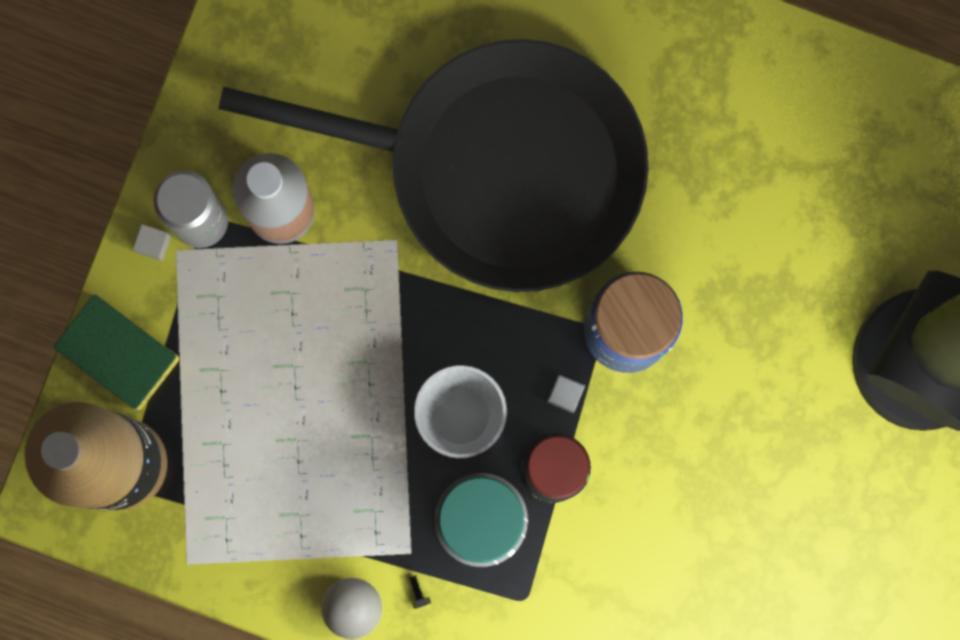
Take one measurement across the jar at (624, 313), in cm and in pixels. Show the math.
Physical size ≈ 8.0 cm
Endpoints: (600, 289), (664, 354)
Size in the image = sqrt((664 - 600)^2 + (354 - 289)^2) = 91 px
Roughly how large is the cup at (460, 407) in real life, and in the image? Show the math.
Physical size ≈ 8.4 cm
Endpoints: (460, 366), (460, 457)
Size in the image = 457 - 366 = 91 px
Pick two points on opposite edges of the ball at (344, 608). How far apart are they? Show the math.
Physical size ≈ 5.5 cm
Endpoints: (321, 608), (381, 608)
Size in the image = 381 - 321 = 60 px
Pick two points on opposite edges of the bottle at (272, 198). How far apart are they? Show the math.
Physical size ≈ 6.4 cm
Endpoints: (242, 214), (306, 182)
Size in the image = sqrt((306 - 242)^2 + (214 - 182)^2) = 72 px
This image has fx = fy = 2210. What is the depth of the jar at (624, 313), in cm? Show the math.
Distance = focal length * physical size / size in the image = 2210 * 8.0 / 91 = 194.3 cm
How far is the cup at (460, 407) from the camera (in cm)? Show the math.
Distance = focal length * physical size / size in the image = 2210 * 8.4 / 91 = 204.0 cm
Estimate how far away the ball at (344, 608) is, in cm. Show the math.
Distance = focal length * physical size / size in the image = 2210 * 5.5 / 60 = 202.6 cm
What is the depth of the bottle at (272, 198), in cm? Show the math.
Distance = focal length * physical size / size in the image = 2210 * 6.4 / 72 = 196.4 cm
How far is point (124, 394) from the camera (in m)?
2.06
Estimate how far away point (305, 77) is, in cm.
211.7
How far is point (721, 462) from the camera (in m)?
2.08
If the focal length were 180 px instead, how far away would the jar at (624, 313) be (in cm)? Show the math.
Distance = focal length * physical size / size in the image = 180 * 8.0 / 91 = 15.8 cm
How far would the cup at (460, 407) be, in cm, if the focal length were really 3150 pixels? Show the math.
Distance = focal length * physical size / size in the image = 3150 * 8.4 / 91 = 290.8 cm
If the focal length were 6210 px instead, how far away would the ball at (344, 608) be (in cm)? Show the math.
Distance = focal length * physical size / size in the image = 6210 * 5.5 / 60 = 569.2 cm
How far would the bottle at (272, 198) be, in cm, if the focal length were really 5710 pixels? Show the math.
Distance = focal length * physical size / size in the image = 5710 * 6.4 / 72 = 507.6 cm
